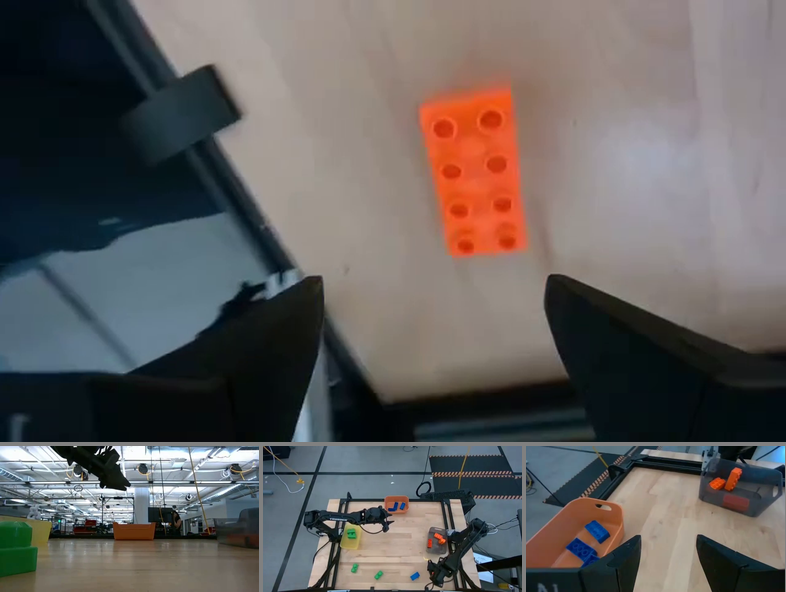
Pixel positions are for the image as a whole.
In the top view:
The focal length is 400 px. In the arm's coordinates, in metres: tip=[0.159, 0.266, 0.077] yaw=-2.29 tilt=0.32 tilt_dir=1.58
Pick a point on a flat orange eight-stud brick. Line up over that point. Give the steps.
Flat orange eight-stud brick: pixel (474, 171)
Spot straight below the gripper: (456, 198)
Gap right in the picture ≈ 0.006 m
Gap up in the picture ≈ 0.011 m
Picture right, in the arm's axes = (cos(yaw), sin(yaw)) = (cos(-2.29), sin(-2.29)) = (-0.659, -0.752)
Picture up, in the arm's axes = (-sin(yaw), cos(yaw)) = (0.752, -0.659)
Move = gap right × picture right + gap up × picture up = 0.006 × (-0.659, -0.752) + 0.011 × (0.752, -0.659) = (0.004, -0.012) m
Goal = tip + move = (0.159, 0.266) + (0.004, -0.012) = (0.163, 0.254) m
Length of the move = √(0.004² + (-0.012)²) = 0.013 m
Lined up to begin with (within 0.02 m)? 0.013 < 0.02, so yes
